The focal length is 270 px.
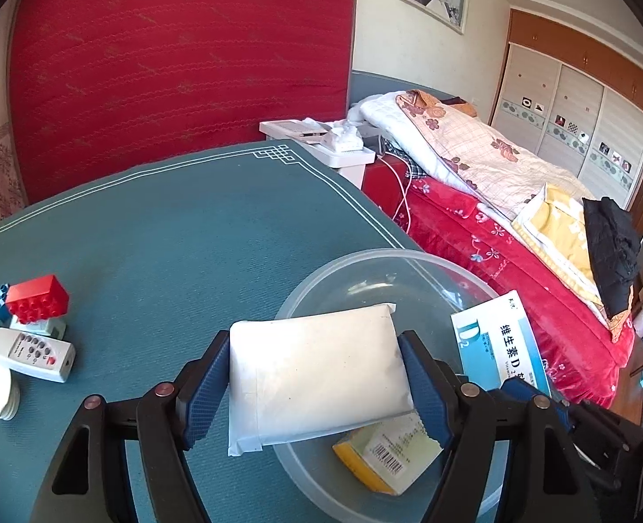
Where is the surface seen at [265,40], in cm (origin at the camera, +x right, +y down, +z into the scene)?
(-24.2, -100.1, 91.2)

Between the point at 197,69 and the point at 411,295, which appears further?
the point at 197,69

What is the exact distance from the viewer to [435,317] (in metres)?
0.23

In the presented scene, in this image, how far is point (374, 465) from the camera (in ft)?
0.35

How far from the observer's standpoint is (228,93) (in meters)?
0.97

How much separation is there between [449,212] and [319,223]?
1062mm

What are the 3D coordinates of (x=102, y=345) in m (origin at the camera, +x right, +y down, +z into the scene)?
(-0.184, 0.070, 0.165)

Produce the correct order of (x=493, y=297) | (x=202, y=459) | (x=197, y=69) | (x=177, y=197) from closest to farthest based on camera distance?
(x=202, y=459), (x=493, y=297), (x=177, y=197), (x=197, y=69)

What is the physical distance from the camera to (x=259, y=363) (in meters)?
0.10

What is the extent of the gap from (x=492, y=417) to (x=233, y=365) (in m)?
0.09

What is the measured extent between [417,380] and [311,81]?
4.801 ft

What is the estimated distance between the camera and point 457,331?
20.0cm

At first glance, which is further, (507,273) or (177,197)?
(507,273)

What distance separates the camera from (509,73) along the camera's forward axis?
7.830ft

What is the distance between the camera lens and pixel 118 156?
0.80 metres

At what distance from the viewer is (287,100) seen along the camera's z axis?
1.17m

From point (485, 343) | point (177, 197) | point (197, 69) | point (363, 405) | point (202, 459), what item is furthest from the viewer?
point (197, 69)

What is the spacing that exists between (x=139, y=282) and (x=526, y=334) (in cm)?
34.2

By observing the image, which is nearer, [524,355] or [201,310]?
[524,355]

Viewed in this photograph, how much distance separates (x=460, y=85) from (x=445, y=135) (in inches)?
71.74

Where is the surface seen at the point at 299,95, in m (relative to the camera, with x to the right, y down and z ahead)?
(-0.103, -0.836, 1.189)

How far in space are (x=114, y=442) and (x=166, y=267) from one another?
0.712ft

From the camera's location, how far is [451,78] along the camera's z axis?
209.0cm
